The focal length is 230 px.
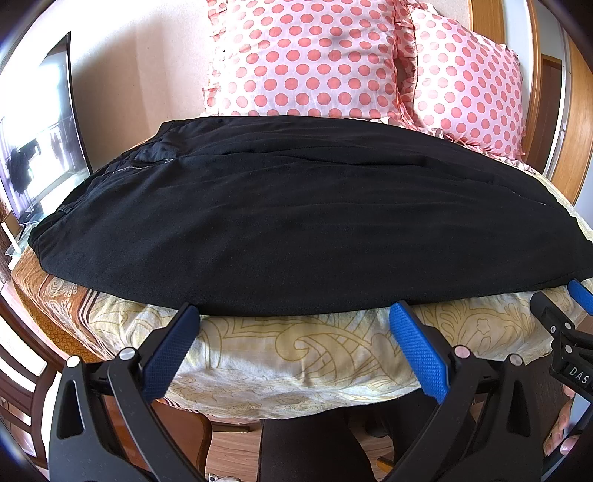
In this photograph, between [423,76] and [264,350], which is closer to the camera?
[264,350]

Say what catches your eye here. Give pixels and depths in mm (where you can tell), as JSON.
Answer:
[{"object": "TV screen", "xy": [36, 148]}, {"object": "cream patterned cover", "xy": [304, 356], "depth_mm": 99}]

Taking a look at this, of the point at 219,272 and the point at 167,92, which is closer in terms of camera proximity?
the point at 219,272

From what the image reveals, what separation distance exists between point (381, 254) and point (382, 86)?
1.499 ft

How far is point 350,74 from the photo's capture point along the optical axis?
14.88 inches

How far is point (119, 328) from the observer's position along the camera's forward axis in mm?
100

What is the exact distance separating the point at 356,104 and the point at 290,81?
14.9cm

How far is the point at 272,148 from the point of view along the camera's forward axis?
0.253m

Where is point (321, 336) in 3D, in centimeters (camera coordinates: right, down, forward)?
(1.2, 4.6, 10.5)

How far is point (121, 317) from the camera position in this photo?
0.334 ft

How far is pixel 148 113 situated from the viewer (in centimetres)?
54.0

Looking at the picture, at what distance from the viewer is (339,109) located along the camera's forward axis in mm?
419

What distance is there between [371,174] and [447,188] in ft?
0.300

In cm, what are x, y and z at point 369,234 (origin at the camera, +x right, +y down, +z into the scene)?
(5.1, -0.6, 15.2)

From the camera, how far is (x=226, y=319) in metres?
0.111

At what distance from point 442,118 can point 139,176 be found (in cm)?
60.4

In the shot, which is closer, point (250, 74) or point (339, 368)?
point (339, 368)

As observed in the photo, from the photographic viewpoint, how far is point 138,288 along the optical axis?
11.4 centimetres
